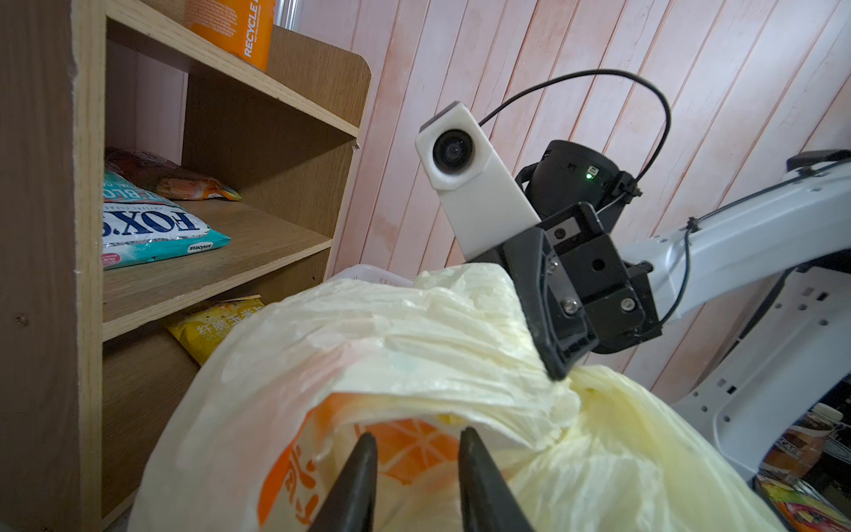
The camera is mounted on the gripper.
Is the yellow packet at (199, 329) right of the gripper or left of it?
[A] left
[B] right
A
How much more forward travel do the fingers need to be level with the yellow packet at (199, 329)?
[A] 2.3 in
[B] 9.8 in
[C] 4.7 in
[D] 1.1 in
B
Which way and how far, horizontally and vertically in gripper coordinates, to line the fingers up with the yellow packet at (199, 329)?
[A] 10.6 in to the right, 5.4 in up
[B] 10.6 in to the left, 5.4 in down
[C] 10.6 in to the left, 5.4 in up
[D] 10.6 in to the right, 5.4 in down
B
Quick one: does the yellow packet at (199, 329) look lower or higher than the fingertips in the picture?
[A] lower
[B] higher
B
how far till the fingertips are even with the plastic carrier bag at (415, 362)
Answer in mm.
11 mm
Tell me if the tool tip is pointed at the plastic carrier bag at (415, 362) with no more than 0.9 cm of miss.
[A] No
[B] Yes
A
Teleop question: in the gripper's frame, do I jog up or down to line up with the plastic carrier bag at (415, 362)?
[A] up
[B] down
A
